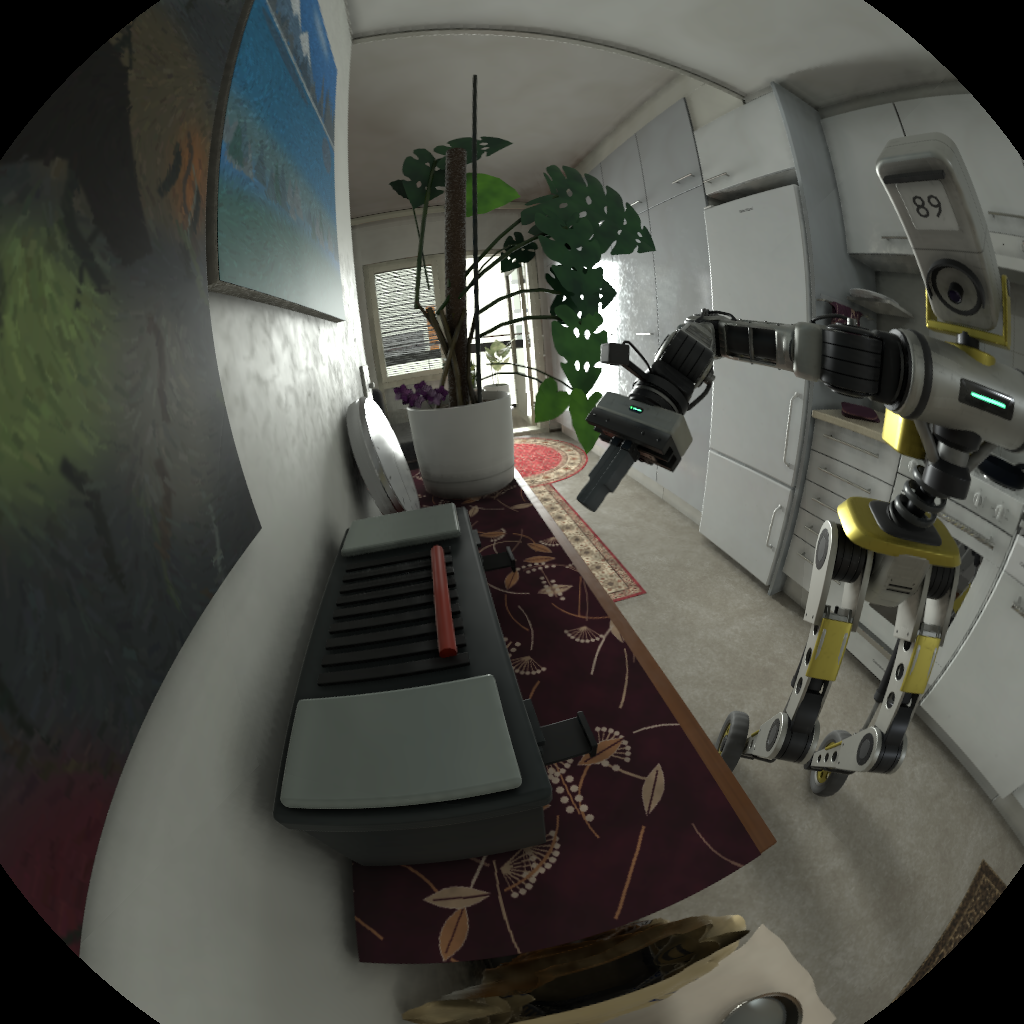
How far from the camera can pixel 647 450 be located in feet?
1.246

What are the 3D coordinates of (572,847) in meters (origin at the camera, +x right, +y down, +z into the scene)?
(0.053, 0.292, 0.230)

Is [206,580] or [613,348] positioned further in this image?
[613,348]

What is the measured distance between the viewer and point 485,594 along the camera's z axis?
34.5 cm

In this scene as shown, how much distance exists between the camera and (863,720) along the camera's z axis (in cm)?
76.7

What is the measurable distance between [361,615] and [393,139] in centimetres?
295.3

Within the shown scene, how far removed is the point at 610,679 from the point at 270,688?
14.20 inches

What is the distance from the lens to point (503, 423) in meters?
0.889

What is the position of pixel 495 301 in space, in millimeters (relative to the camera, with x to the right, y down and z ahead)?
(-42, -536, 850)

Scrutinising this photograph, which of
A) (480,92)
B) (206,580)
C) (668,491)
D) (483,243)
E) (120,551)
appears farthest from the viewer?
(483,243)

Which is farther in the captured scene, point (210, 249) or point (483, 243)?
point (483, 243)

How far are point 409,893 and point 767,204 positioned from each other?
2.053 metres

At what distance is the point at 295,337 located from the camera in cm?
40.4

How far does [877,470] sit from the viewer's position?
85.9 cm

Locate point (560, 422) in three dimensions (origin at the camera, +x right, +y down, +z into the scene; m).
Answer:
(0.564, -1.040, 4.246)

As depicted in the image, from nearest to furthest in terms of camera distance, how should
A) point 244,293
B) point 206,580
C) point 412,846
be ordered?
1. point 206,580
2. point 412,846
3. point 244,293

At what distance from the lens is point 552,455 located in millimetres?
3627

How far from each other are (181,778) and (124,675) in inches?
2.96

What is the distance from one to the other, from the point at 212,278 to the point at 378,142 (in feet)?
9.092

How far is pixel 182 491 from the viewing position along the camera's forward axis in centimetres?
15.4

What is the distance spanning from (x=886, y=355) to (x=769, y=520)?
4.478ft

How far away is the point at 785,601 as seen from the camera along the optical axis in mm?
1426
